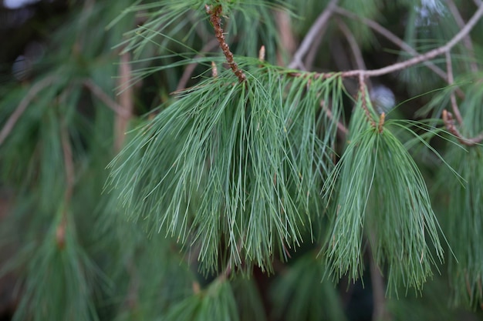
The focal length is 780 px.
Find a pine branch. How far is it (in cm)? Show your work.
Pixel: (222, 41)
Opposite edges: (207, 5), (240, 81)
Size in pixels = sqrt((240 - 207)^2 + (81 - 5)^2) = 83 px
Physical size: about 6.5 cm
Depth = focal length * physical size / size in pixels = 780 * 6.5 / 83 = 61.1 cm
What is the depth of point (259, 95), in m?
0.639
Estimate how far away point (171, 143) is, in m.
0.685
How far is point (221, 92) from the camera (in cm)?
65.0
